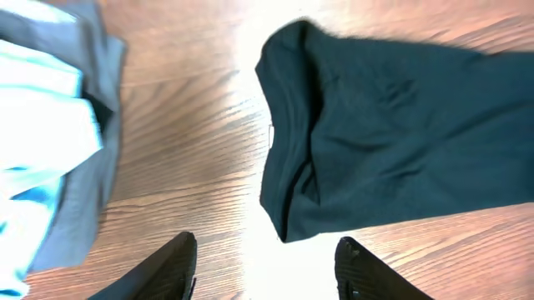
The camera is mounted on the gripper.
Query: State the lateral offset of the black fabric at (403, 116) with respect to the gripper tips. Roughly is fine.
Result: 17cm right.
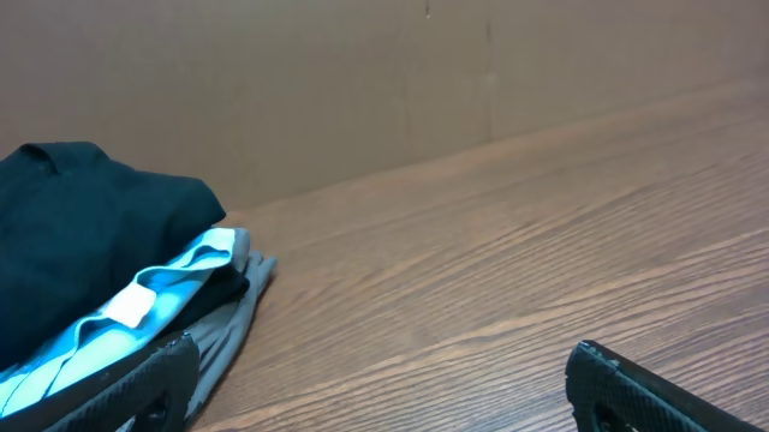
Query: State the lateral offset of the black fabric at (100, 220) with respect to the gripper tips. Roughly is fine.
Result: 20cm left.
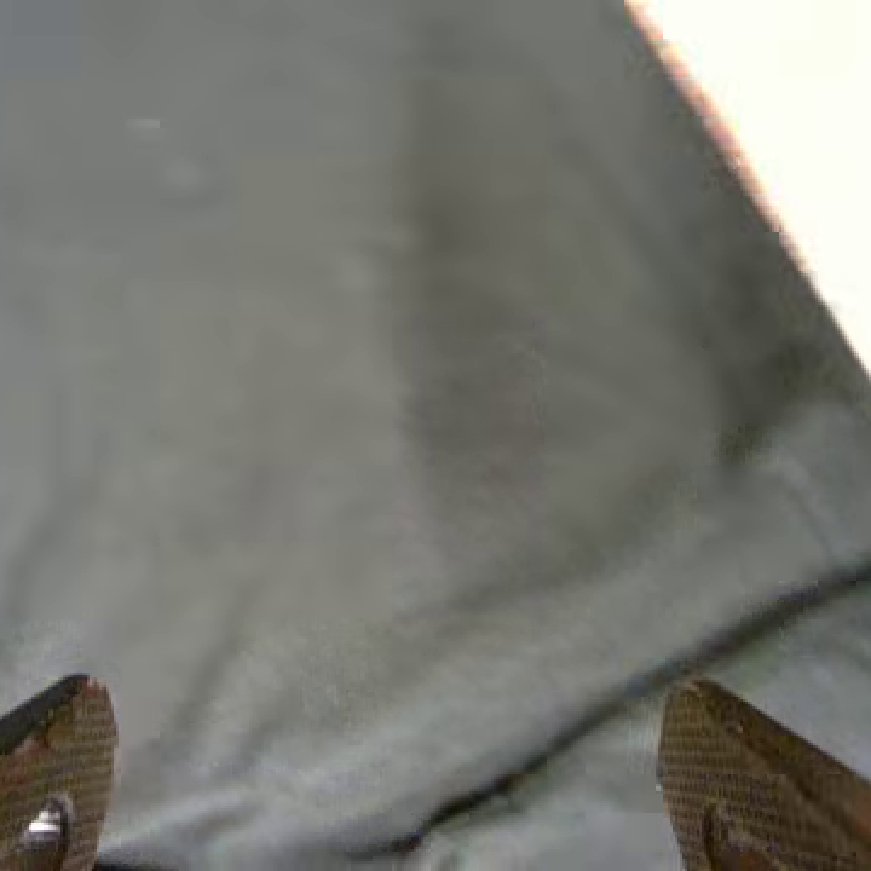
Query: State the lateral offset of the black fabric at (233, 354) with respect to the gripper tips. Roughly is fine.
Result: 4cm left.
